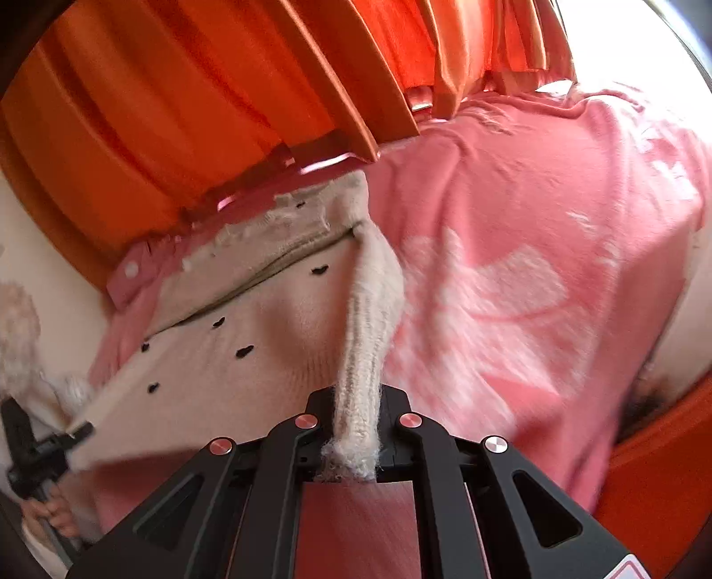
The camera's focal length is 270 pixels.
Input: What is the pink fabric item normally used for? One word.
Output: Warmth
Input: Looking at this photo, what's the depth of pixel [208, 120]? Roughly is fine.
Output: 471 millimetres
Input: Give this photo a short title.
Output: Gripper holding a beige knit garment
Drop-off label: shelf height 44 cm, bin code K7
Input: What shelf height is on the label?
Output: The label gives a shelf height of 44 cm.
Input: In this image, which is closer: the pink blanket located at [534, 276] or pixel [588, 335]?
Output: pixel [588, 335]
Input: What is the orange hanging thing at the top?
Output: A curtain
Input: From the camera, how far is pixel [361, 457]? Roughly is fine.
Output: 70 millimetres
